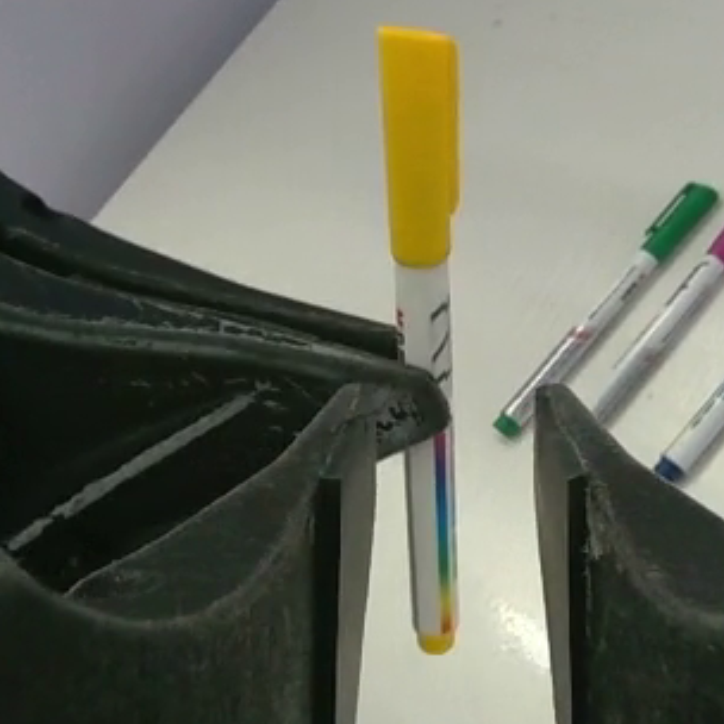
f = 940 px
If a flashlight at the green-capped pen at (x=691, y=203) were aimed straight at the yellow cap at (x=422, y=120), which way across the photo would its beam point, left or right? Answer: left
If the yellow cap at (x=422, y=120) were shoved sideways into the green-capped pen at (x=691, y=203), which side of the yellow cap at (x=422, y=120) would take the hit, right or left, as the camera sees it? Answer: right
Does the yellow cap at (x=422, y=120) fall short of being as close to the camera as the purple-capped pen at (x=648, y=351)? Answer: no
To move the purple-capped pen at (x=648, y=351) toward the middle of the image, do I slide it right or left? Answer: left
